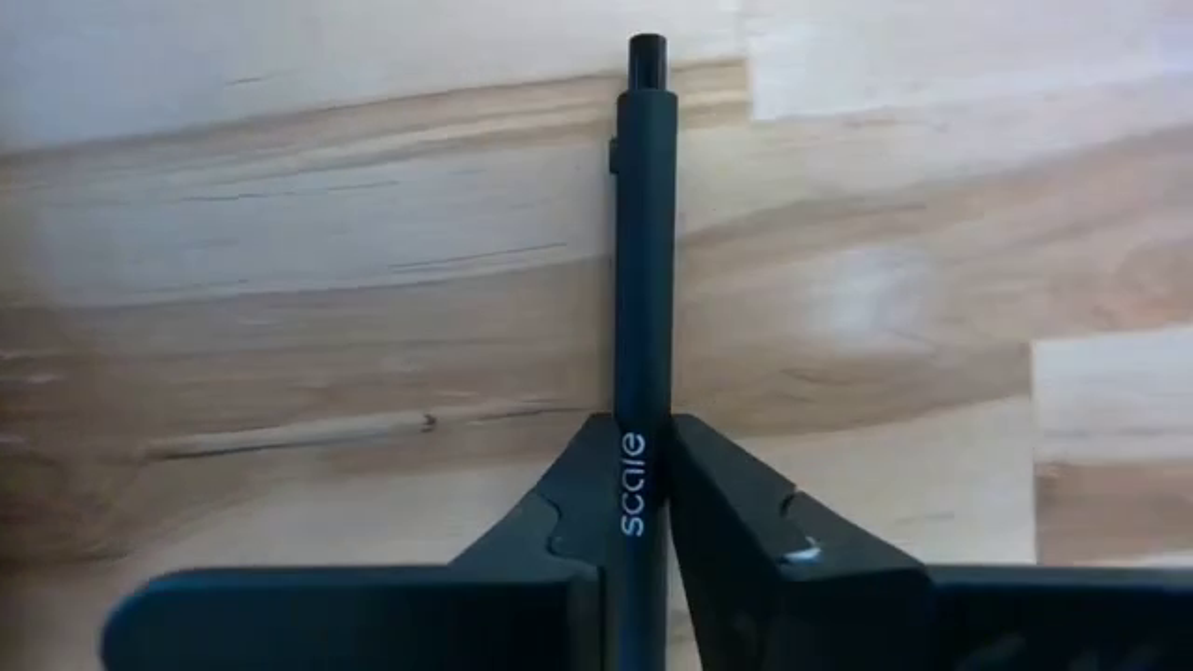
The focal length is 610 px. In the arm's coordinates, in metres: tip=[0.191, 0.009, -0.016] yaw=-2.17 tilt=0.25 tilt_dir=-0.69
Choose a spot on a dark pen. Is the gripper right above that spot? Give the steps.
Dark pen: at (642, 280)
Spot straight below the gripper: (656, 445)
Gap right in the picture ≈ -0.004 m
Gap up in the picture ≈ 0.030 m
Picture right, in the arm's axes = (cos(yaw), sin(yaw)) = (cos(-2.17), sin(-2.17)) = (-0.564, -0.826)
Picture up, in the arm's axes = (-sin(yaw), cos(yaw)) = (0.826, -0.564)
Move = gap right × picture right + gap up × picture up = -0.004 × (-0.564, -0.826) + 0.030 × (0.826, -0.564) = (0.027, -0.014) m
New position = tip + move = (0.191, 0.009) + (0.027, -0.014) = (0.218, -0.005) m
Distance to move = √(0.027² + (-0.014)²) = 0.030 m
Lined up (within 0.02 m)? 0.030 ≥ 0.02, so no
